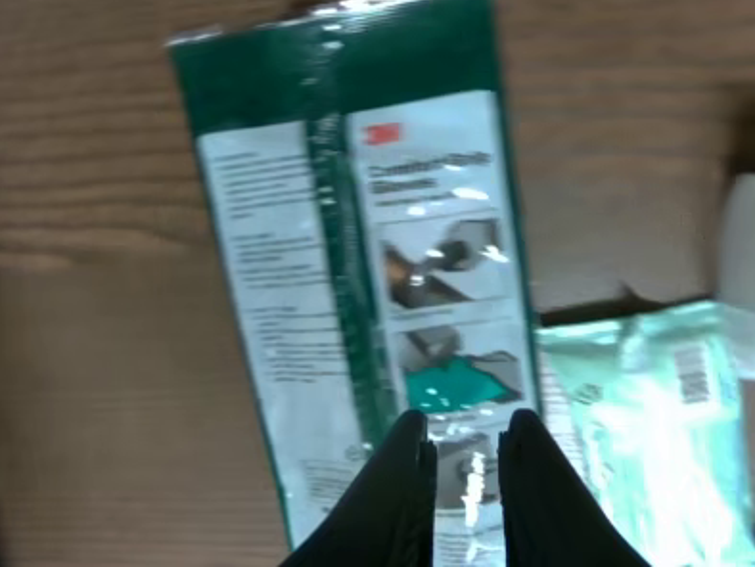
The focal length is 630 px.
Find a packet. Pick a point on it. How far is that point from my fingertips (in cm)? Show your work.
Where the fingertips would meet: at (459, 442), depth: about 9.5 cm
Packet: at (347, 115), depth: about 25.8 cm
Forward = object depth - fingertip depth = 25.8 - 9.5 = 16.3 cm
Right of the fingertips: about -4.8 cm
Down from the fingertips: about -7.8 cm
Distance = sqrt(forward^2 + right^2 + down^2) = sqrt(16.3^2 + (-4.8)^2 + (-7.8)^2) = 18.7 cm
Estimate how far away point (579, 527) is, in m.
0.060
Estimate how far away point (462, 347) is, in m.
0.270
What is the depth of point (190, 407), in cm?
30.8
